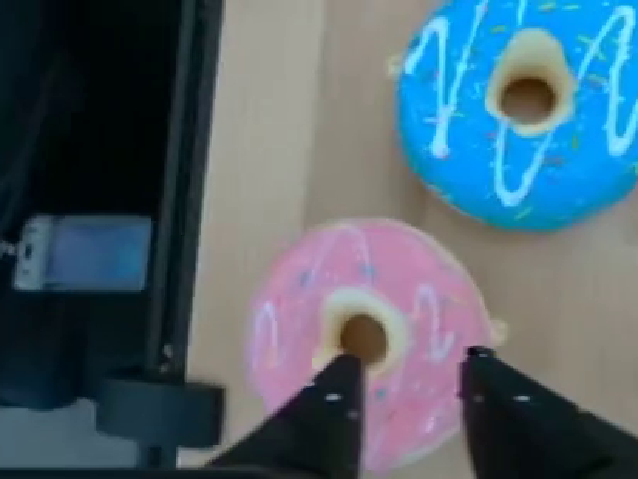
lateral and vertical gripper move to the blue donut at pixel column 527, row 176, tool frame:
3.7 cm to the right; 3.3 cm up
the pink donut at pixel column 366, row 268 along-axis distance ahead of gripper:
5.2 cm
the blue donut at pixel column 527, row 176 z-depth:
14.6 cm
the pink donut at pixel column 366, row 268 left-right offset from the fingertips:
1.0 cm to the left
